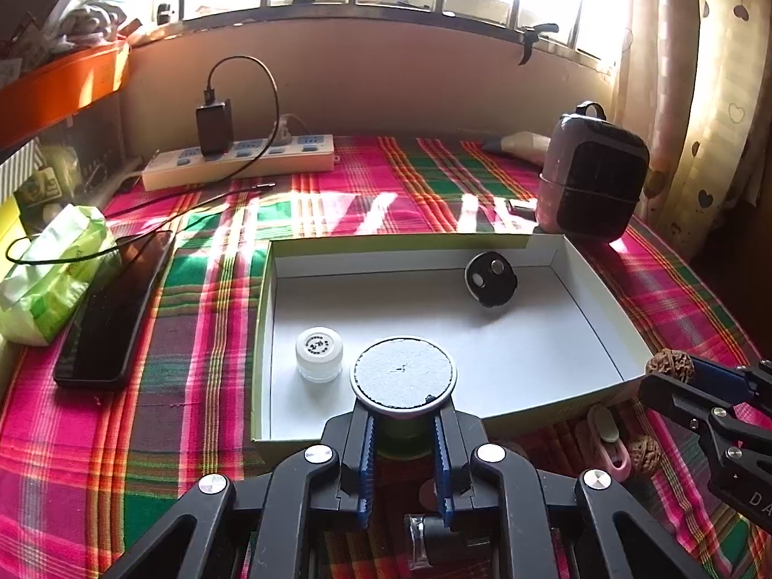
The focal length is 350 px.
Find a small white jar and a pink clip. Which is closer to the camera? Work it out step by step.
Small white jar: at (319, 353), depth ~ 18.4 cm
Pink clip: at (608, 439), depth ~ 15.7 cm
Comparison: 15.7 < 18.4
Closer: pink clip
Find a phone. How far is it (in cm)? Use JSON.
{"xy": [111, 309], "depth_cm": 19.9}
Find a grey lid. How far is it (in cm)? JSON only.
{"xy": [402, 373], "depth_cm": 10.6}
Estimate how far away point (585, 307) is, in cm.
25.4
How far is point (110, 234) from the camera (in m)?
0.237
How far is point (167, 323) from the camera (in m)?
0.207
